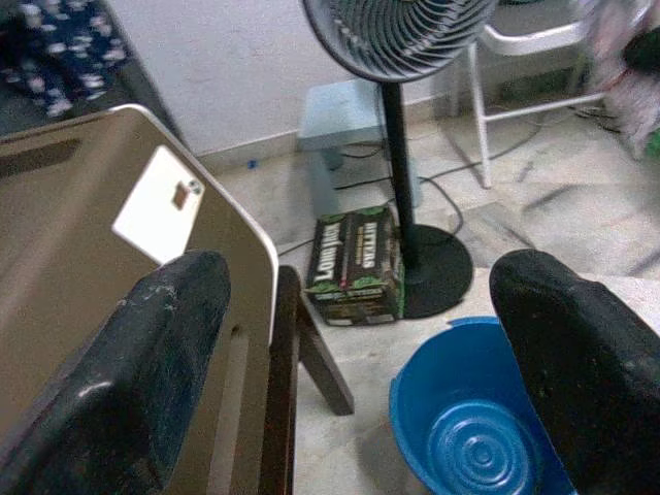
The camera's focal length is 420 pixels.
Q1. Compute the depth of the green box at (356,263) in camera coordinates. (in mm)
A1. 882 millimetres

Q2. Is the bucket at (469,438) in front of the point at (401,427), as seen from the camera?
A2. no

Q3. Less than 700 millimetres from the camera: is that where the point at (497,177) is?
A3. no

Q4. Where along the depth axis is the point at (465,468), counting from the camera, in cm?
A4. 72.0 centimetres

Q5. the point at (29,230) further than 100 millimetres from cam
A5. yes

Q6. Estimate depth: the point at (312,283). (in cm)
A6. 88.8 centimetres

